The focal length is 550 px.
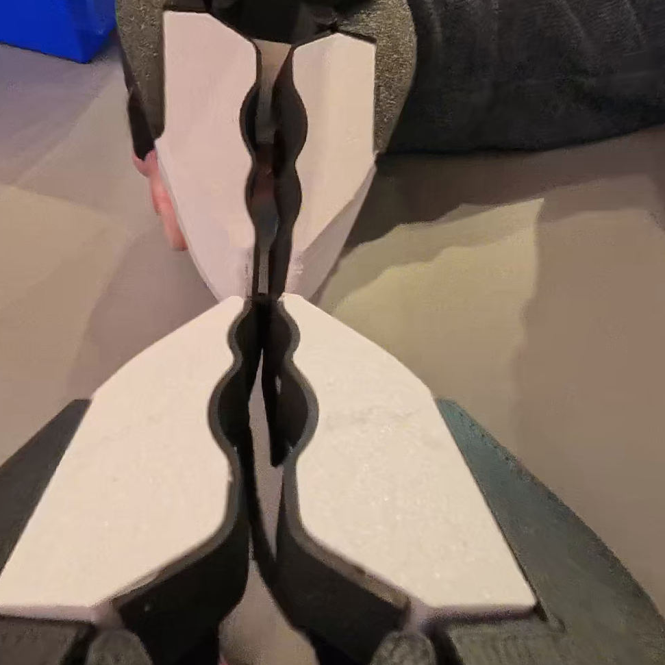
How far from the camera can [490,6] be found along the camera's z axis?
0.282 m

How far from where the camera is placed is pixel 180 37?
15.6cm

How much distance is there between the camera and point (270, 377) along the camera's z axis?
152mm

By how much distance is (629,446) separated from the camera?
0.252 m

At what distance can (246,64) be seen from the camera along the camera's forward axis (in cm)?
16.0

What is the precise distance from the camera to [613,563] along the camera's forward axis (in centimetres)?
7.2

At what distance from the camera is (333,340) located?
11.0cm

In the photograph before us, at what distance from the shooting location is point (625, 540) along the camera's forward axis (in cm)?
23.0
